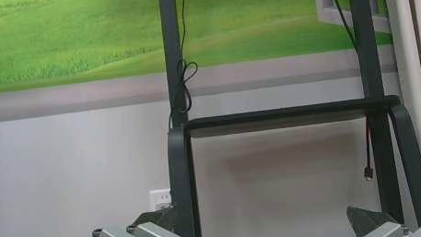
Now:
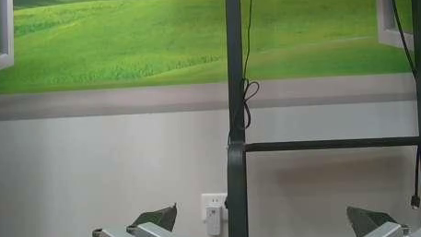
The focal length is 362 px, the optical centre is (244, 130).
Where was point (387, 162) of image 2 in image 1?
[339, 140]
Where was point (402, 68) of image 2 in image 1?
[344, 45]
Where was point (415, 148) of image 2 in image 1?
[363, 121]
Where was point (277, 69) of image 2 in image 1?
[219, 55]
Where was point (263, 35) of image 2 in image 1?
[202, 21]
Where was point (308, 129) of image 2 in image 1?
hidden
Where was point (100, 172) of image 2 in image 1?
[36, 179]
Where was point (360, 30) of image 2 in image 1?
[300, 10]
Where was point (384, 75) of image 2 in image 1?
[327, 53]
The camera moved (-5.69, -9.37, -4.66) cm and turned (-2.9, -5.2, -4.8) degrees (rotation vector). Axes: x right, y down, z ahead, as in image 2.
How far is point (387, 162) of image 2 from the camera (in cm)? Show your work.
In image 1: (339, 140)
Lens distortion: small
Corrected for the turn = (339, 140) rotated by (2.9, 5.2, 4.8) degrees = (375, 131)
Shift in y = 131 - 162 = -31 px
Pixels from centre = 131 - 130 = 1 px
Depth = (focal length · move down - pixels from centre · move ahead) / shift = (362 · (-9.37) - 1 · (-4.66)) / (-31) = (-3391.94 - (-4.66)) / (-31) = -3387.28 / (-31) = 109.3 cm
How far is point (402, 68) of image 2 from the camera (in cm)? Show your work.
In image 1: (344, 45)
Lens distortion: small
Corrected for the turn = (344, 45) rotated by (2.9, 5.2, 4.8) degrees = (390, 33)
Shift in y = 33 - 68 = -35 px
Pixels from centre = 33 - 130 = -97 px
Depth = (focal length · move down - pixels from centre · move ahead) / shift = (362 · (-9.37) - (-97) · (-4.66)) / (-35) = (-3391.94 - 452.02) / (-35) = -3843.96 / (-35) = 109.8 cm
